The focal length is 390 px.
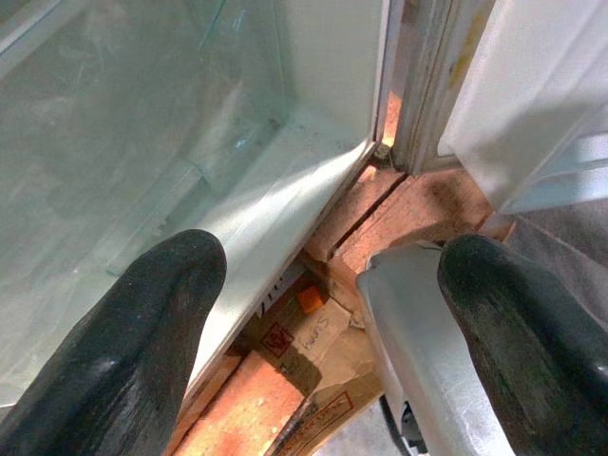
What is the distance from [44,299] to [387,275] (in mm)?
242

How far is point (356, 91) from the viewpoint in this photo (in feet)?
1.133

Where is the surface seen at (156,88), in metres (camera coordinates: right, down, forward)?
(-0.101, -0.093, 0.252)

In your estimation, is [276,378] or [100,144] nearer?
[100,144]

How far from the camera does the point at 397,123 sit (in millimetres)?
363

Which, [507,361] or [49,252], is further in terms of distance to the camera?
[49,252]

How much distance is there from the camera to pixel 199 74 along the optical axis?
10.97 inches

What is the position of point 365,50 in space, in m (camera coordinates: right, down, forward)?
(0.045, -0.140, 0.297)

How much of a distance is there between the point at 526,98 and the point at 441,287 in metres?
0.218

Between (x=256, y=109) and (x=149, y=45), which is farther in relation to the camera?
(x=256, y=109)

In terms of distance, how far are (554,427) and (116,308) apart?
75 millimetres

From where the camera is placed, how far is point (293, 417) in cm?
47.7

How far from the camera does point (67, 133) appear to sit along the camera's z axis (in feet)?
0.699

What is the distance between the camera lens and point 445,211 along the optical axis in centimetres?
41.4

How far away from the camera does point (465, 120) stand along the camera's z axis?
0.323 meters

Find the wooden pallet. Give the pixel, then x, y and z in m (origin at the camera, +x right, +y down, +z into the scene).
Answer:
[419,203], at (0.122, -0.028, 0.418)

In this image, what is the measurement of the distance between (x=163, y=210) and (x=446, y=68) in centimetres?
25.4

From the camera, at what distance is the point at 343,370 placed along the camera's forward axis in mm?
538
